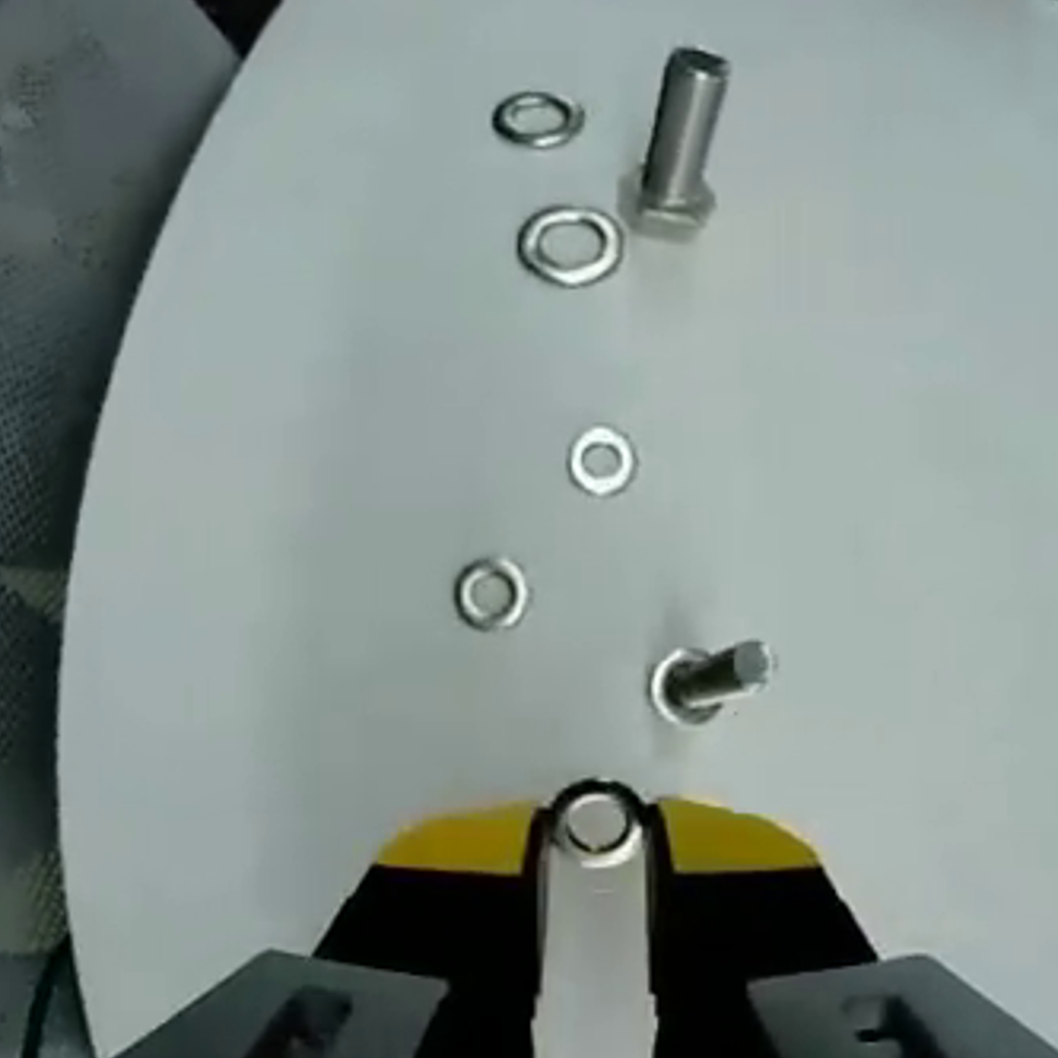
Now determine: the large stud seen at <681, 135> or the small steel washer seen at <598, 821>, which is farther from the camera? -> The large stud is the more distant one.
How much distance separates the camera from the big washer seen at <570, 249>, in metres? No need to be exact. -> I'd estimate 0.22m.
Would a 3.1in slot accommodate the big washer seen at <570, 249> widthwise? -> Yes
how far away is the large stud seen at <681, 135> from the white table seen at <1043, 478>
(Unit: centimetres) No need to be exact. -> 17cm
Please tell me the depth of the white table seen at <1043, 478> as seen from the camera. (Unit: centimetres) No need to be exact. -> Maybe 20cm.
